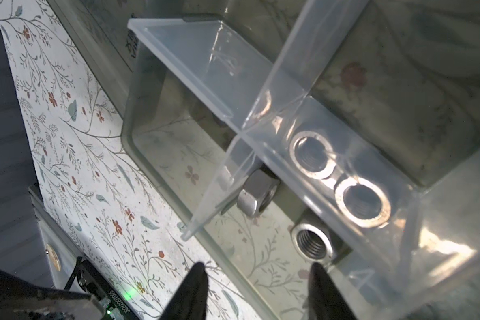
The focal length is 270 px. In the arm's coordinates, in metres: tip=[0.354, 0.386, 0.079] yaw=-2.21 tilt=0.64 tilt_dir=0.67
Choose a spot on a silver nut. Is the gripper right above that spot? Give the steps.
Silver nut: at (259, 189)
Where the gripper would land: (326, 190)
Gap right in the image ≈ -0.029 m
Gap up in the image ≈ 0.001 m
Image right, in the arm's axes = (cos(yaw), sin(yaw)) = (cos(-2.21), sin(-2.21)) = (-0.597, -0.803)
Image up, in the arm's axes = (-sin(yaw), cos(yaw)) = (0.803, -0.597)
Move = gap right × image right + gap up × image up = -0.029 × (-0.597, -0.803) + 0.001 × (0.803, -0.597) = (0.018, 0.023) m
Target = tip + move = (0.354, 0.386) + (0.018, 0.023) = (0.372, 0.409) m
Length of the move = √(0.018² + 0.023²) = 0.029 m
Lined up (within 0.02 m)? 0.029 ≥ 0.02, so no
